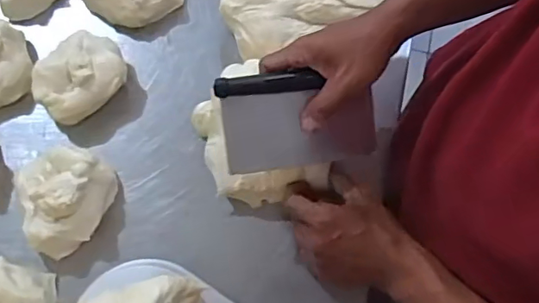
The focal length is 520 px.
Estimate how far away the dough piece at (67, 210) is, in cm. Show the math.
Endpoints: (61, 145), (61, 260)
Actual size ≈ 12.0 cm
Size in the image = 260 − 145 = 115 px
Depth = focal length × actual size / size in the image = 520 × 12.0 / 115 = 54.3 cm
